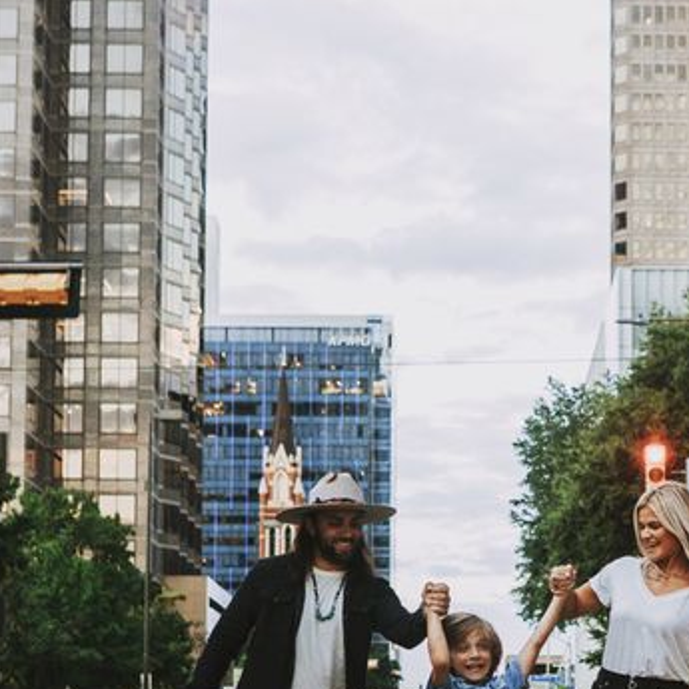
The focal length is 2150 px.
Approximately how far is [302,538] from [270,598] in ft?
0.82

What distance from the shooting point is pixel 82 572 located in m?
71.0

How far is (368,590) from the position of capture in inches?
310

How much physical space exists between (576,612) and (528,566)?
6606 centimetres

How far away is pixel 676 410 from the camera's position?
63.4 metres

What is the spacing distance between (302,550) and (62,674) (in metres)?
63.2

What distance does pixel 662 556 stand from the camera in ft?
25.7

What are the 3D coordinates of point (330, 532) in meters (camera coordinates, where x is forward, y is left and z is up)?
(7.84, 0.05, -0.68)

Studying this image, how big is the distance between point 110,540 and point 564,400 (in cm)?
1728

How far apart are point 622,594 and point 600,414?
6141 centimetres

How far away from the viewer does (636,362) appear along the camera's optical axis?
65595 mm

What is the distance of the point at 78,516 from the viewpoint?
79.9 metres

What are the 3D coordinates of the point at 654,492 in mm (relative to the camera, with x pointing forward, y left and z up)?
(7988, -1157, -554)

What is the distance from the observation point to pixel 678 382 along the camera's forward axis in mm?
64011

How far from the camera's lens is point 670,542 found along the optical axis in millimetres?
7812

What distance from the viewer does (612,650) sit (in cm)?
772

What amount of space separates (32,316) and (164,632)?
6049cm

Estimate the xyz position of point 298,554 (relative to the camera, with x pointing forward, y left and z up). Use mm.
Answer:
(7872, 167, -766)
